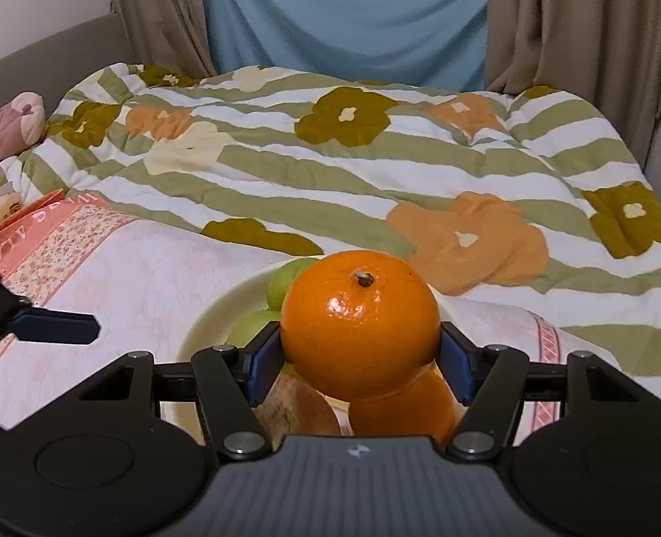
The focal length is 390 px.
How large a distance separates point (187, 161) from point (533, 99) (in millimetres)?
925

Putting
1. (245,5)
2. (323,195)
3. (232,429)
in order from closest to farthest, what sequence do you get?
(232,429) < (323,195) < (245,5)

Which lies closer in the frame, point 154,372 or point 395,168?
point 154,372

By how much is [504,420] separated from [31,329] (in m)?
0.206

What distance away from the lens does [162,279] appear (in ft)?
1.139

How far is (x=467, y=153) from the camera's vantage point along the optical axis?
28.80 inches

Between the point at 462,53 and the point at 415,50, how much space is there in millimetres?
174

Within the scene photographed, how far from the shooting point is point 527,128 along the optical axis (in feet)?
2.888

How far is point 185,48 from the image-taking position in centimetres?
134.8

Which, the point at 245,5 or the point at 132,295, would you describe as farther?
the point at 245,5

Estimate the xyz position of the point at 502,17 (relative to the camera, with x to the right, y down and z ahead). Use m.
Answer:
(0.496, -0.729, 0.886)

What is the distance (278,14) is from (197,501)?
1628 mm

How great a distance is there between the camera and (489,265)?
568 mm

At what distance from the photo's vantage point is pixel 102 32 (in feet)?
3.934

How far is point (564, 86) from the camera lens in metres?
0.896

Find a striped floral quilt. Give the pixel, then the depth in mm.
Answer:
(351, 165), 786 mm

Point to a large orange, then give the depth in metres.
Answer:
(359, 328), 0.115 metres

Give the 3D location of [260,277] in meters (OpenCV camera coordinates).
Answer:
(-0.054, 0.008, 0.298)

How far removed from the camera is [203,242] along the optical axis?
396 mm
